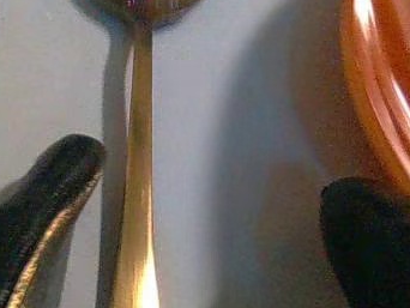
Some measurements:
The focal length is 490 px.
From the camera's point of view, which is nearer: the surface at (81, 264) or the surface at (214, 60)?
Answer: The surface at (81, 264)
From the camera's point of view, which is nearer: the spoon at (137, 109) or the surface at (308, 48)?
Answer: The spoon at (137, 109)
From the camera's point of view, which is nearer: the surface at (137, 303) or the surface at (149, 11)?
Answer: The surface at (137, 303)
How far apart are the surface at (302, 246) and the spoon at (137, 109) in real space, point to point?
Answer: Around 48 mm
How far does the surface at (161, 60) lie from the point of view of this shot?
Answer: Around 126 mm
